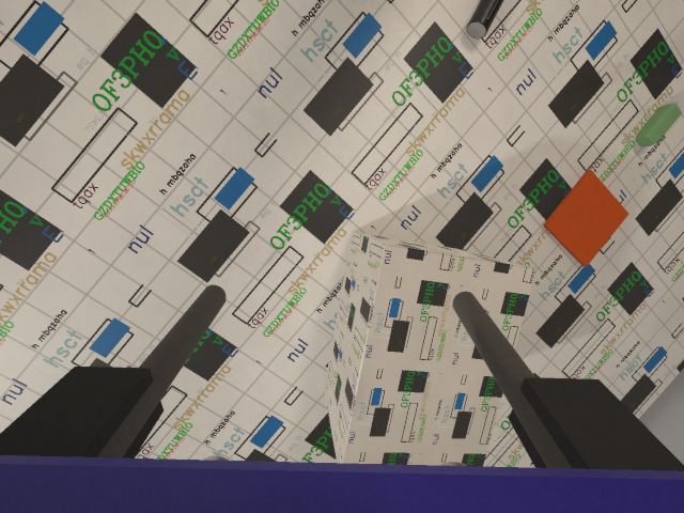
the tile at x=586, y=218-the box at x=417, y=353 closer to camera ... the box
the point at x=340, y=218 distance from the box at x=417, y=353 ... 5.4 inches
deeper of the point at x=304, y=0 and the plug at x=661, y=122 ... the plug at x=661, y=122
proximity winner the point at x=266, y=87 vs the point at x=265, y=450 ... the point at x=266, y=87
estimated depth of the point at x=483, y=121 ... 10.8 inches
